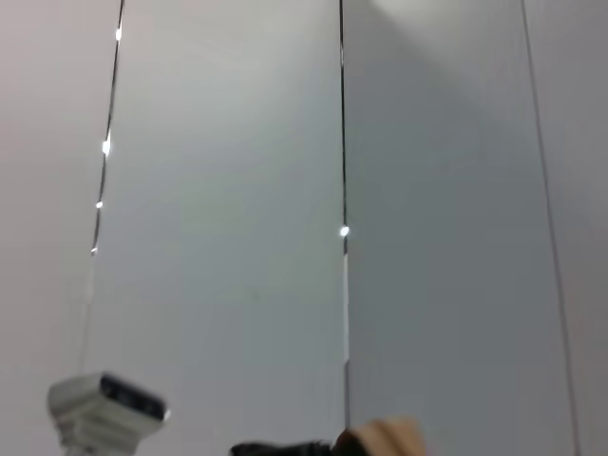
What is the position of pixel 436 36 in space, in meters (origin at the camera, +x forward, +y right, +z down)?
(0.902, 0.196, -0.301)

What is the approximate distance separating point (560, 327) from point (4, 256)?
0.694 m

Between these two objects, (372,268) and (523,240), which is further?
(372,268)

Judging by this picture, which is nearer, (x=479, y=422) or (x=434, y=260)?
(x=479, y=422)

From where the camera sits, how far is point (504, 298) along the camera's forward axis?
71.5 centimetres

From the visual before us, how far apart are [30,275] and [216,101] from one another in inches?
15.73

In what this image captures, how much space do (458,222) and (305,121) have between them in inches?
14.37

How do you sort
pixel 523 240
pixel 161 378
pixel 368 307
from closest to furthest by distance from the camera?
pixel 523 240, pixel 161 378, pixel 368 307

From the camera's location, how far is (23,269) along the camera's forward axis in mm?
767

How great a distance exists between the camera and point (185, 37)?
3.190 feet

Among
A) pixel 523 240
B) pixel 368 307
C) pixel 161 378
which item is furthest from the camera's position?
pixel 368 307

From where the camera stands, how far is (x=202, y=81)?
96.4 cm

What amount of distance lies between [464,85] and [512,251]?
26.5 cm

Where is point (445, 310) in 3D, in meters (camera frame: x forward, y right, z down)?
(0.791, 0.184, 0.111)

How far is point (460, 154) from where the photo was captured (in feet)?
2.682

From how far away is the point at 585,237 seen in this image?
2.108ft

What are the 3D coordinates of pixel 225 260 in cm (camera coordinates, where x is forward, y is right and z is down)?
(89.4, -13.2, 4.9)

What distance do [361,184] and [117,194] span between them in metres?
0.400

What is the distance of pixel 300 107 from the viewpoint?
1034mm

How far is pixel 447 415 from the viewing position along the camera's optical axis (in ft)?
2.479

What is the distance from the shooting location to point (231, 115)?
968mm

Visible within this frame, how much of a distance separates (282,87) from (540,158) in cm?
48.9

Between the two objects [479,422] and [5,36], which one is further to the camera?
[5,36]
